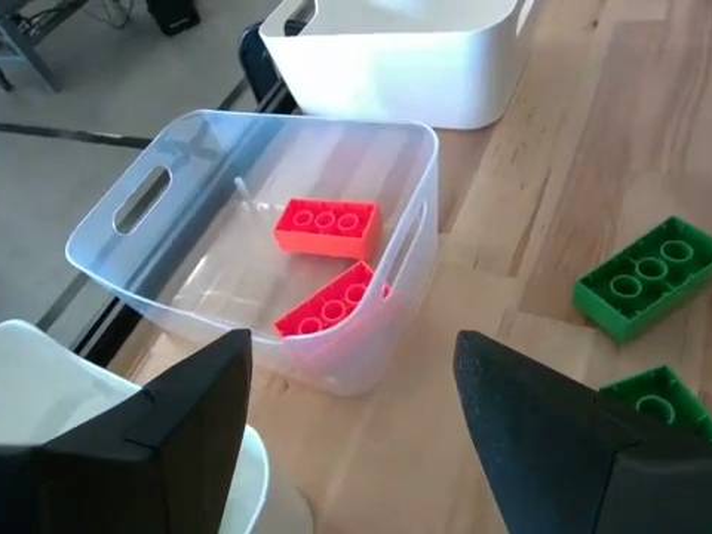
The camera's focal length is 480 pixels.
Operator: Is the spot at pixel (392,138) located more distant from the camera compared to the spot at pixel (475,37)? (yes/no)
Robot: Yes.
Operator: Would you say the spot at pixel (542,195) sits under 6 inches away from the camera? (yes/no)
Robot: No.
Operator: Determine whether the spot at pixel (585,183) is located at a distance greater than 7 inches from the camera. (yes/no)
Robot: Yes.
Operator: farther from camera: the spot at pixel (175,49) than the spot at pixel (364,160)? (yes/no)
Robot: Yes.
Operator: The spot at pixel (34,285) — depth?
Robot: Approx. 70.5 inches.
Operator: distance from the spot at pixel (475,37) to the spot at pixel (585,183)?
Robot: Approx. 4.5 inches.
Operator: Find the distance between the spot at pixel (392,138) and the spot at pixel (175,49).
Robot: Approx. 117.9 inches.
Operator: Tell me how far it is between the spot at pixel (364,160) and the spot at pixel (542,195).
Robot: Approx. 5.3 inches.
